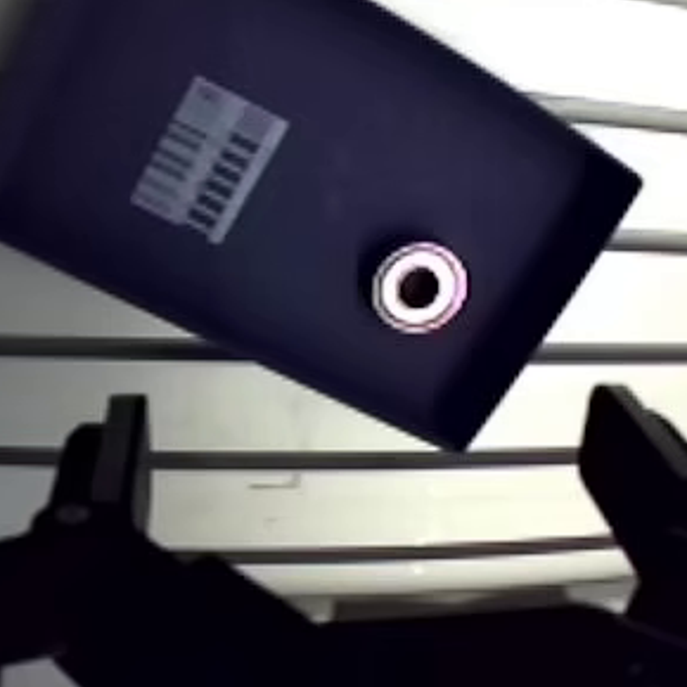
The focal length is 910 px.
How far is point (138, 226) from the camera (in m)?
0.319
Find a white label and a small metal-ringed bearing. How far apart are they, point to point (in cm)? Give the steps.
White label: pixel (223, 131), depth ≈ 30.7 cm
Small metal-ringed bearing: pixel (418, 283), depth ≈ 32.8 cm
Gap in the image plane ≈ 8.8 cm
Depth gap = 32.8 - 30.7 = 2.1 cm
Distance = √(gap in the image plane² + depth gap²) = √(8.8² + 2.1²) = 9.0 cm
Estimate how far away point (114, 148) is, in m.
0.308
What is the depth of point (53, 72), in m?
0.275
